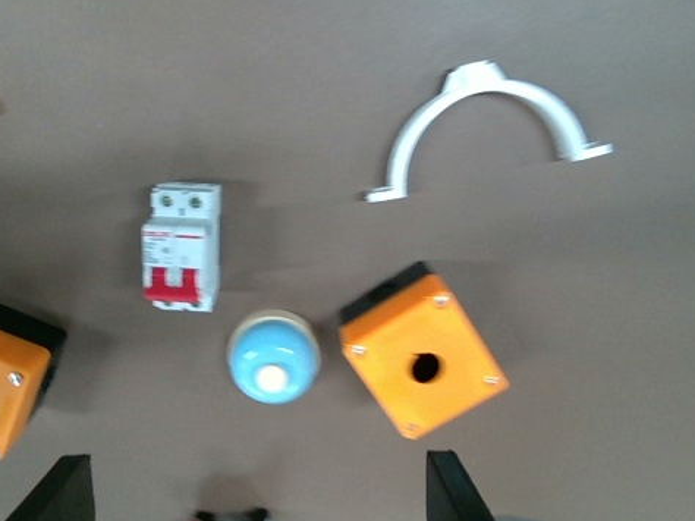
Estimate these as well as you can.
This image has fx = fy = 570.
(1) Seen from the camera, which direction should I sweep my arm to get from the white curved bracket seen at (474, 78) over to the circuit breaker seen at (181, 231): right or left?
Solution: Left.
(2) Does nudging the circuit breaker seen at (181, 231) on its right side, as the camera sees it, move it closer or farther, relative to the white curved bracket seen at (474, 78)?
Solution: Farther.
